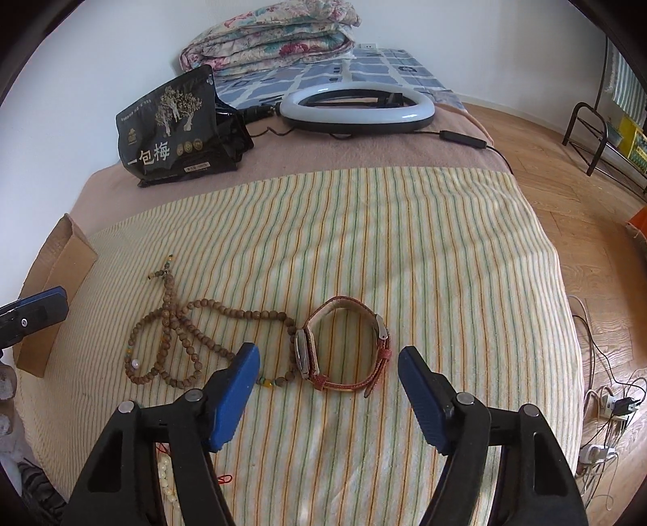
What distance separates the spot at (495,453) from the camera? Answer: Measured from the camera, the spot at (495,453) is 106 mm away.
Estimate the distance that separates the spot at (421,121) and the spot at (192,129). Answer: The direct distance between the spot at (421,121) and the spot at (192,129) works out to 305 mm.
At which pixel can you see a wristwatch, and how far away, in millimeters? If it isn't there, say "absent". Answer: (344,348), 159 mm
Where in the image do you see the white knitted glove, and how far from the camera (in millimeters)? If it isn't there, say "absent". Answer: absent
